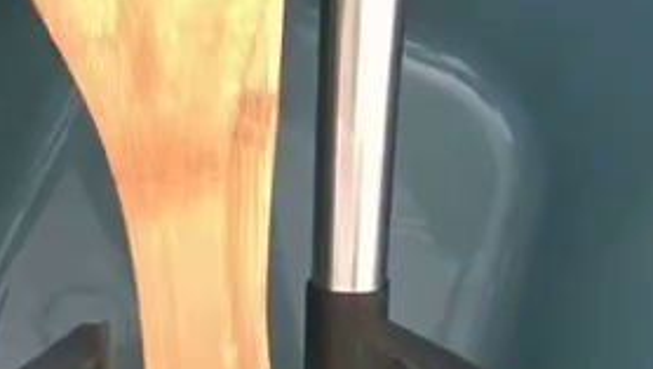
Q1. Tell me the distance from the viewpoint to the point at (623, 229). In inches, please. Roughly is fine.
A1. 8 in

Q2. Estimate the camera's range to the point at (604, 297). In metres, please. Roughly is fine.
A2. 0.20 m

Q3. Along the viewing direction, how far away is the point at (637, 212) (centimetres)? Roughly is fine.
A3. 21 cm

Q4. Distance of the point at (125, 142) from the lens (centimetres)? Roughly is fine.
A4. 13 cm

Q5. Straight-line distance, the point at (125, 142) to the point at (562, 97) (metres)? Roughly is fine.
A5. 0.14 m

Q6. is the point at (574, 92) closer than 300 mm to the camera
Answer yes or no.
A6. yes

